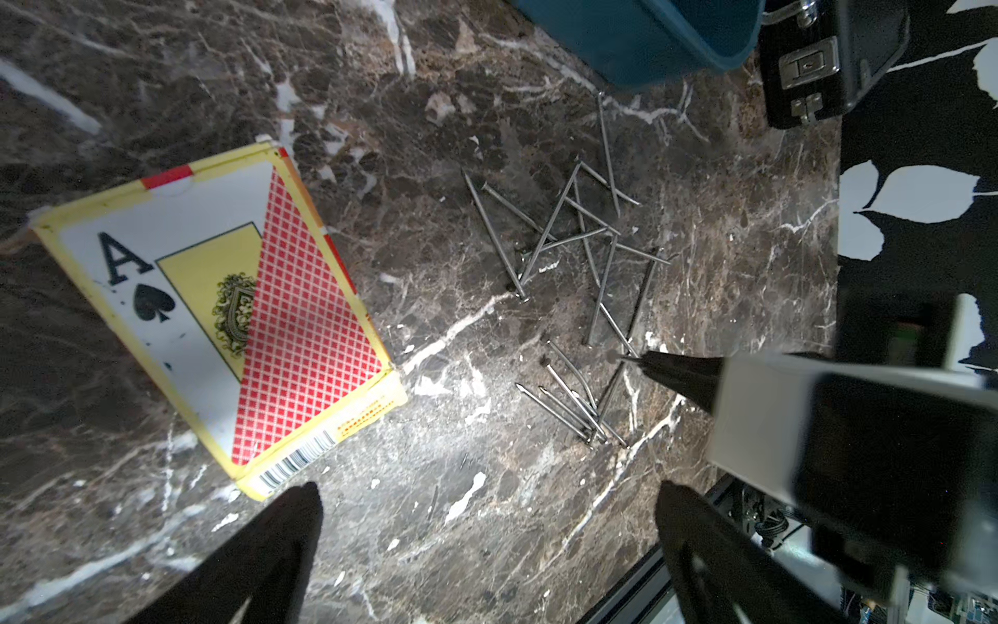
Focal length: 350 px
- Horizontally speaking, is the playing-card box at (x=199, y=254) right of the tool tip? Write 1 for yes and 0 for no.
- 0
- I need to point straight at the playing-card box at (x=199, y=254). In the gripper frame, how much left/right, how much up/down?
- Left: 9.3 centimeters / up: 5.0 centimeters.
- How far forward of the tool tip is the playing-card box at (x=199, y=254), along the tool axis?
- 4.4 centimeters.
